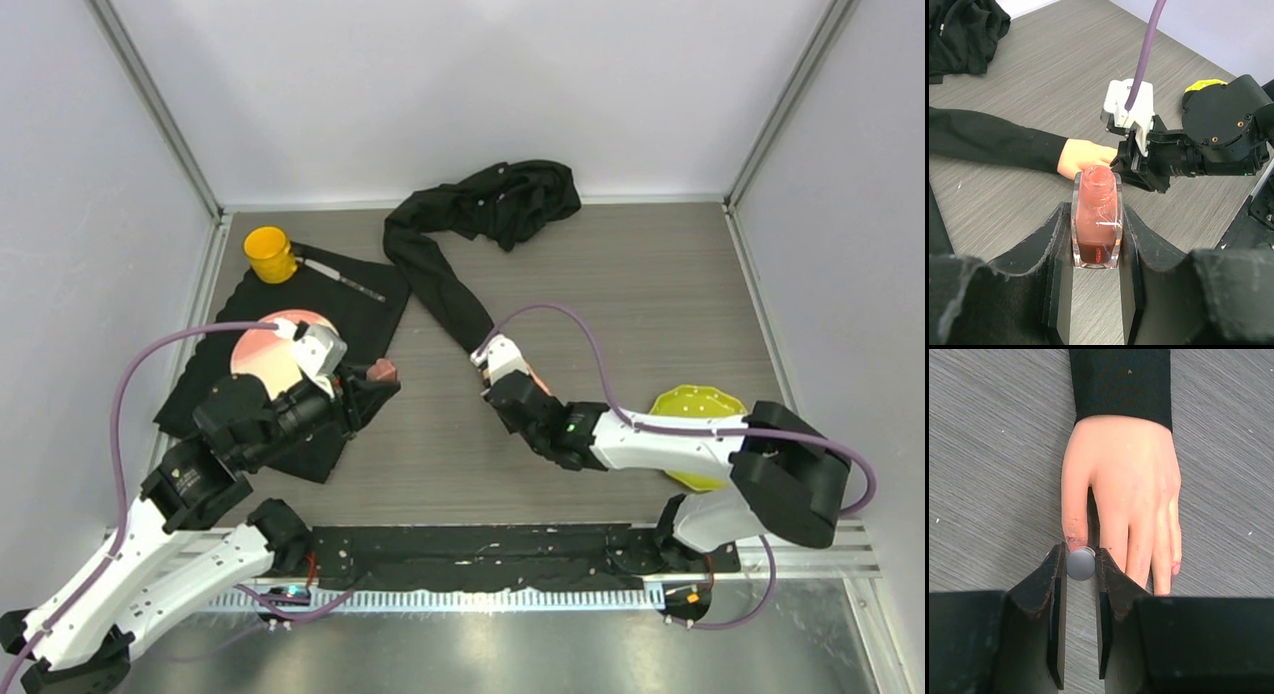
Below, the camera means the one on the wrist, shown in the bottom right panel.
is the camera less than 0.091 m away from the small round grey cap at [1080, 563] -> no
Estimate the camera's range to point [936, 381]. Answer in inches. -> Looks like 7.5 in.
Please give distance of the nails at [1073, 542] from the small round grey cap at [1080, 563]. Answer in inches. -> Estimated: 1.8 in.
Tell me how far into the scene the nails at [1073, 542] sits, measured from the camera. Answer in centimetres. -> Depth: 18.4 cm.
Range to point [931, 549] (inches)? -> It's about 7.2 in away.
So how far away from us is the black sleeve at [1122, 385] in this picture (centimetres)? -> 17.5 cm or so.
